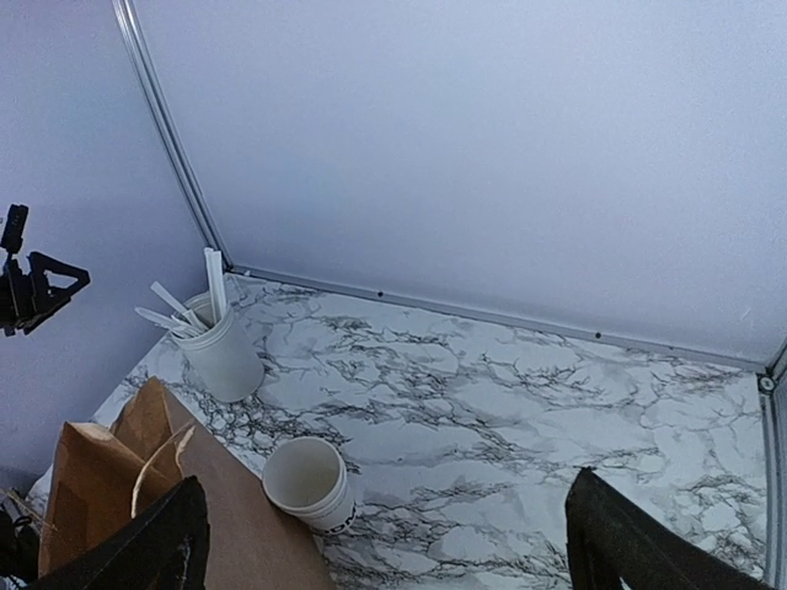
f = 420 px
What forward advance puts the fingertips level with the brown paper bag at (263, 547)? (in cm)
Approx. 10.5 cm
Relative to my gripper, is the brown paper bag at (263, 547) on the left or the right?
Left
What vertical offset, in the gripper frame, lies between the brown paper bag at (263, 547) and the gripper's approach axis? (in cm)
Down: 21.6 cm
